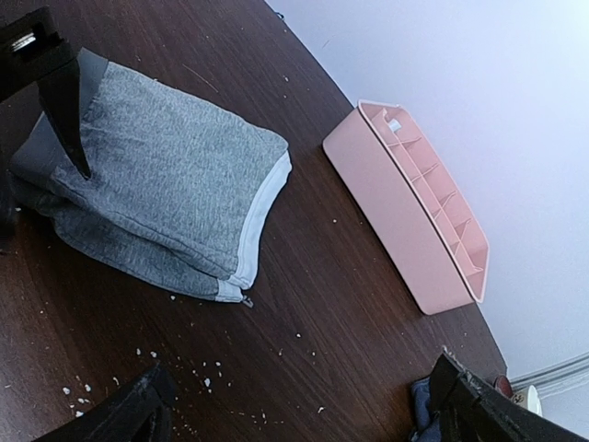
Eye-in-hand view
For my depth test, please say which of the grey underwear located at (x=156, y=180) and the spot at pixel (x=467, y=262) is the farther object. the spot at pixel (x=467, y=262)
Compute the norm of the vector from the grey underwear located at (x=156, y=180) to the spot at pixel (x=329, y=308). approximately 7 inches
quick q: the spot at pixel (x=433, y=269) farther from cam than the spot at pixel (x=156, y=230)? yes
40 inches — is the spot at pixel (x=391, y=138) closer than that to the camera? yes
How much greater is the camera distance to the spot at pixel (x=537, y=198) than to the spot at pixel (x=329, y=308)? approximately 7 inches
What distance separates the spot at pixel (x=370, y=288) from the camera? approximately 14 inches
